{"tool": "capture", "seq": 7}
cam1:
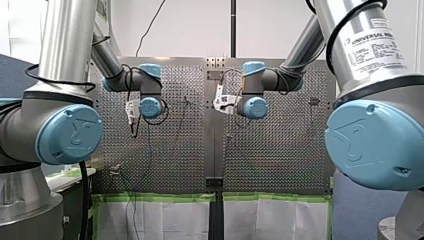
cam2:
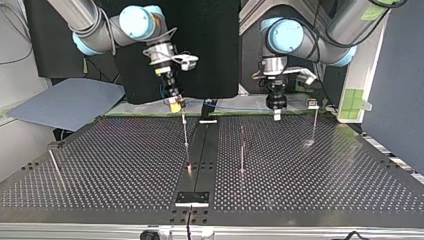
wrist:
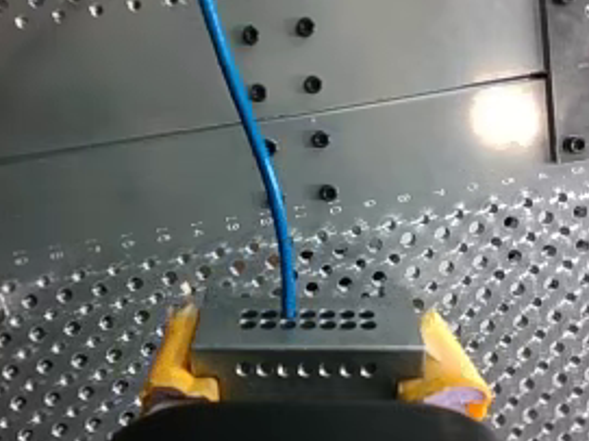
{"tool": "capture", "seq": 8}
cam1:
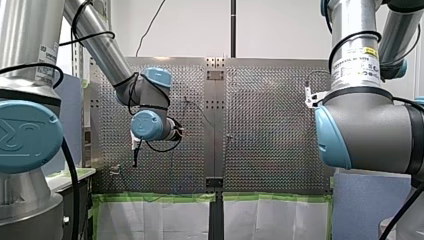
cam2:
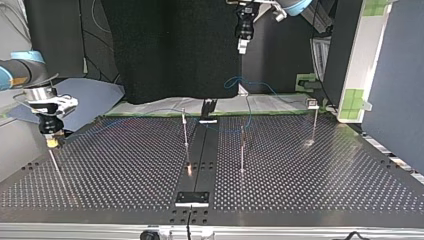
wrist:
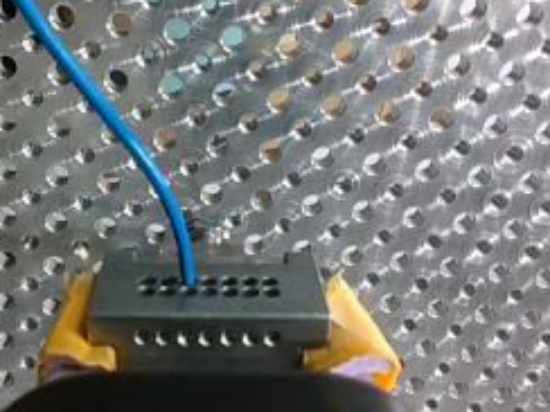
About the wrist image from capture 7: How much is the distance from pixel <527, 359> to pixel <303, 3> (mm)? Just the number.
245

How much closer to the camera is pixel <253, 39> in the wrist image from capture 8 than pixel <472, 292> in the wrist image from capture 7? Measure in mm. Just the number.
144

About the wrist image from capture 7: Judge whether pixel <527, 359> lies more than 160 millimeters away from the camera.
Yes.

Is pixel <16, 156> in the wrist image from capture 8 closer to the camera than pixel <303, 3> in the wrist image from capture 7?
Yes.

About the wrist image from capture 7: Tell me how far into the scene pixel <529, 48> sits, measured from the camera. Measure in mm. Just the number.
365

